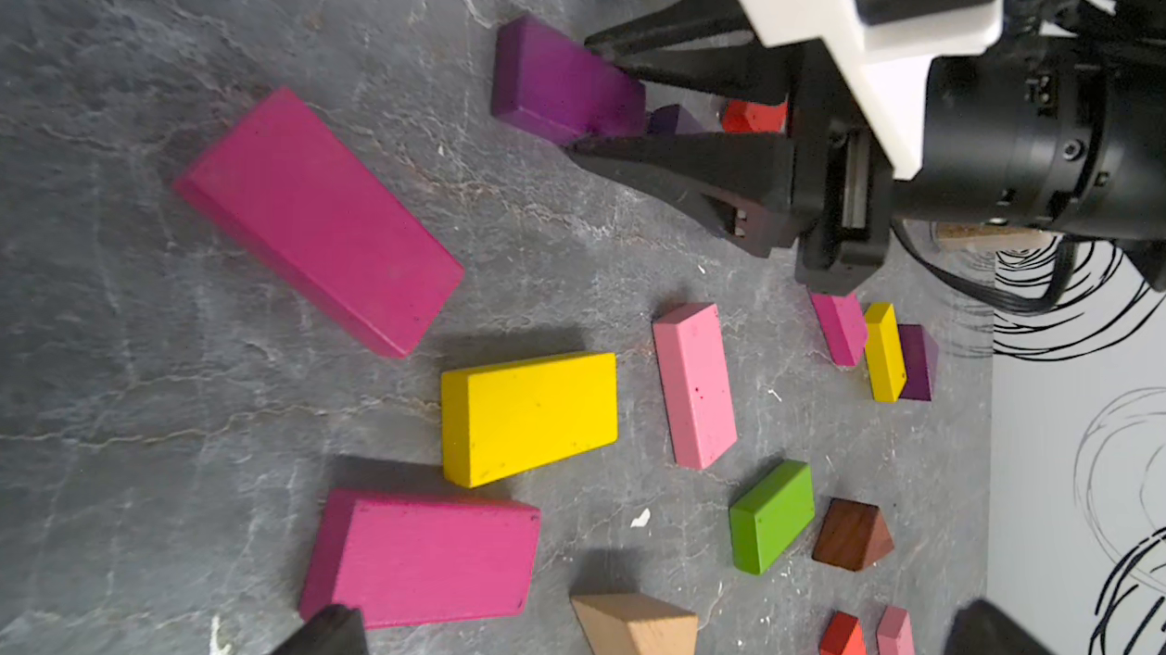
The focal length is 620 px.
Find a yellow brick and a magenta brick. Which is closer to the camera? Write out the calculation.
Yellow brick: at (525, 415), depth ≈ 18.7 cm
Magenta brick: at (278, 183), depth ≈ 13.6 cm
Depths: 13.6 < 18.7
Closer to the camera: magenta brick
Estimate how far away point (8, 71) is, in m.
0.115
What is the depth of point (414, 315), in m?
0.161
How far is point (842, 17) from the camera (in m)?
0.117
